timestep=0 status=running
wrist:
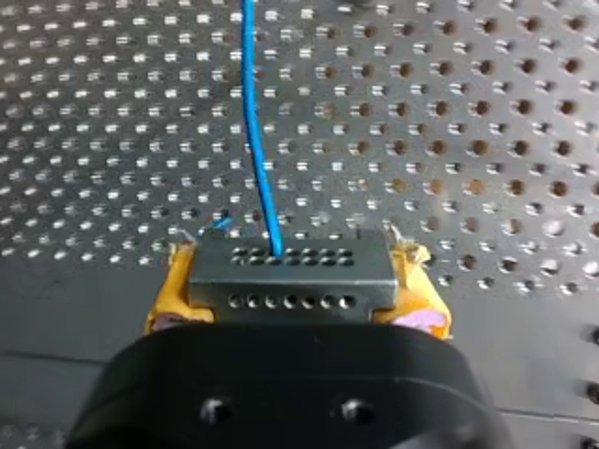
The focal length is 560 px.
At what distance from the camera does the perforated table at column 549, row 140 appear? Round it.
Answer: 28 centimetres
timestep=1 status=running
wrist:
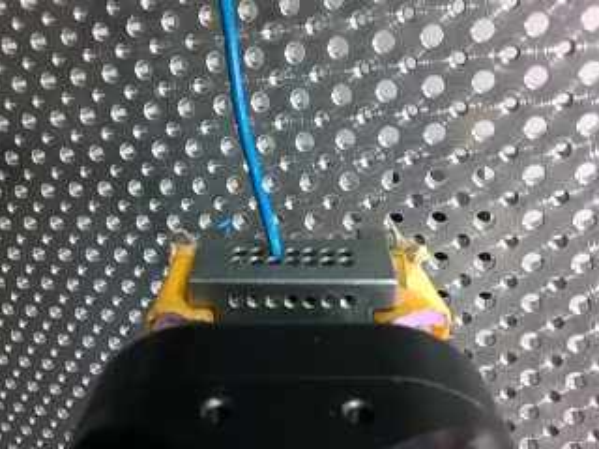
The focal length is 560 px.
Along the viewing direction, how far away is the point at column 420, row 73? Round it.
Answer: 24 centimetres
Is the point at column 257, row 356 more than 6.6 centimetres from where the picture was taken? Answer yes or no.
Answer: yes
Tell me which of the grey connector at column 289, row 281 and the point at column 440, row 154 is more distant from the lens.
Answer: the point at column 440, row 154
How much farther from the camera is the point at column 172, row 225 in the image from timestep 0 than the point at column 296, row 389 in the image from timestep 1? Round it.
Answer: 26 centimetres
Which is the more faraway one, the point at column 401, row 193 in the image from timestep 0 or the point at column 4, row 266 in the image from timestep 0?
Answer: the point at column 4, row 266 in the image from timestep 0
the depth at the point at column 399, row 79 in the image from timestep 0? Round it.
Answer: 29 centimetres
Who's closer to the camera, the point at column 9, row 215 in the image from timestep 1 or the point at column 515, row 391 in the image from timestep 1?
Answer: the point at column 515, row 391 in the image from timestep 1
